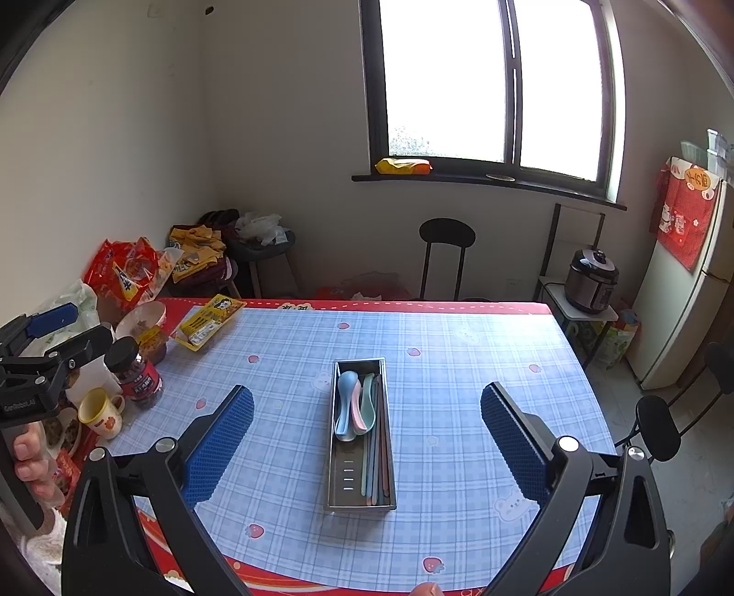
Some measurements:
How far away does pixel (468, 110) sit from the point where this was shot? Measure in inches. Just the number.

42.4

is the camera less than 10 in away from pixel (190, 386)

no

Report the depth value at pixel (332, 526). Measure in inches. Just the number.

12.1

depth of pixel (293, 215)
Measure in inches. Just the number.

53.3

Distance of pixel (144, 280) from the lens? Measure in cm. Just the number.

70.8

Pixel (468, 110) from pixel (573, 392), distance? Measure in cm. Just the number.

130.9

